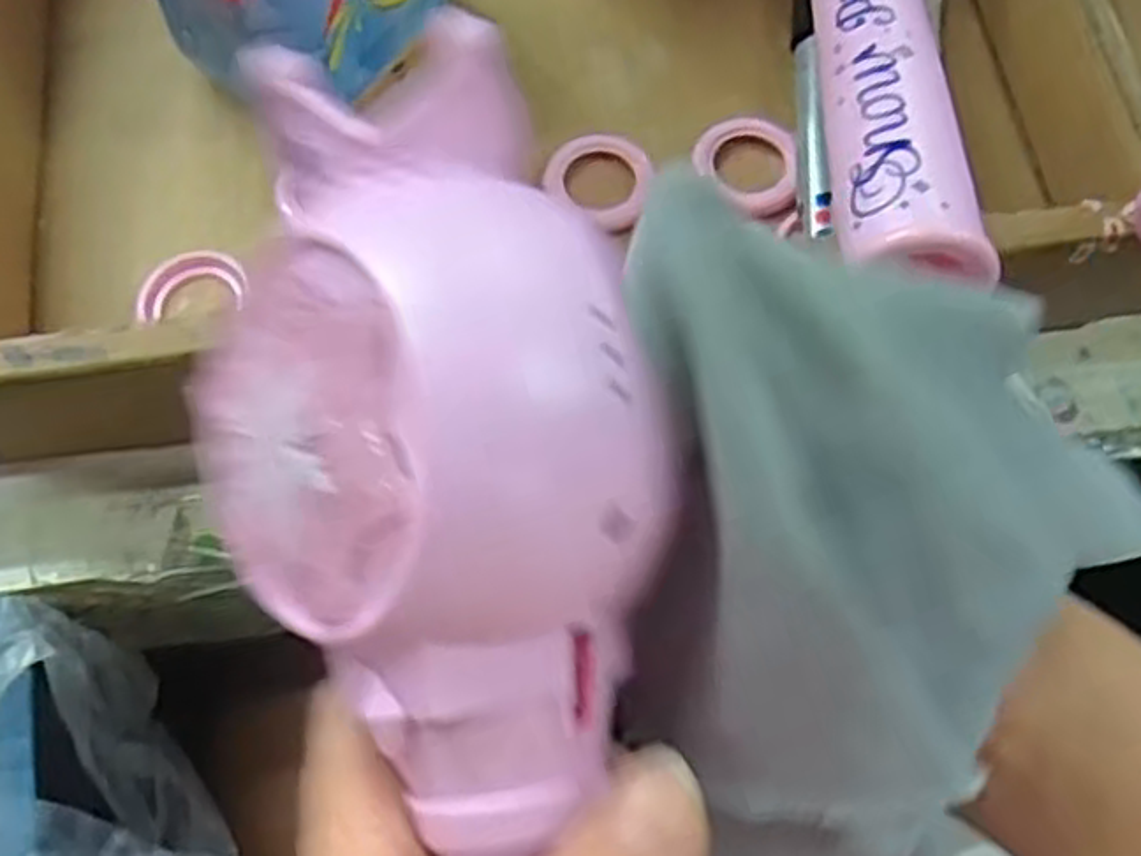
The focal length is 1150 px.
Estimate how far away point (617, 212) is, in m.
0.377
